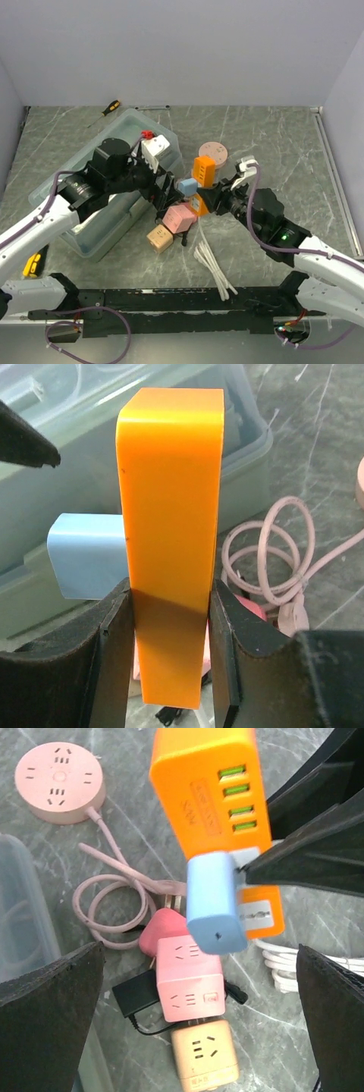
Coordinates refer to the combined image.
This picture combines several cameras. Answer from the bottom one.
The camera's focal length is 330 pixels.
Where along the depth axis is the black adapter at pixel x=138, y=997, counting from the camera?
Answer:
Roughly 0.347 m.
I'm wondering how far the black adapter at pixel x=138, y=997 is from the peach cube socket at pixel x=204, y=1055.
Answer:
Roughly 0.090 m.
Say whether the peach cube socket at pixel x=204, y=1055 is located less than 0.4 m from the camera that shot this. Return a boolean.
Answer:
True
is the round pink socket at pixel x=60, y=782 nearer to camera compared to point x=177, y=757
Return a boolean.
Answer:
False
Please report how much more distance separates the camera from the pink cube socket at pixel x=190, y=978 than from point x=329, y=797.
Answer:
Roughly 0.100 m.
Estimate how far from the lens point x=52, y=816 is.
Answer:
Roughly 0.407 m.
